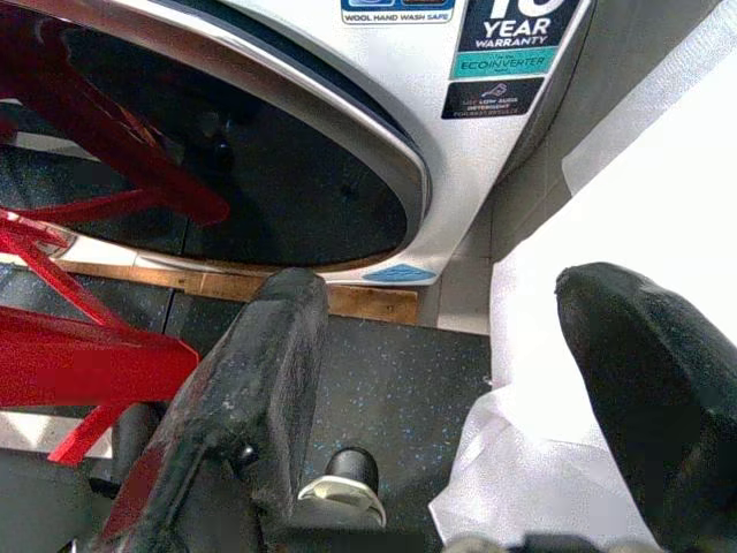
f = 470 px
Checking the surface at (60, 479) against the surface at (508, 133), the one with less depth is the surface at (508, 133).
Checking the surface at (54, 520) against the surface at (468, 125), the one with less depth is the surface at (468, 125).
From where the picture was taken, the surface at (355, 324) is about 25.8 inches away.
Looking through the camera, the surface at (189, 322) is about 26.2 inches away.
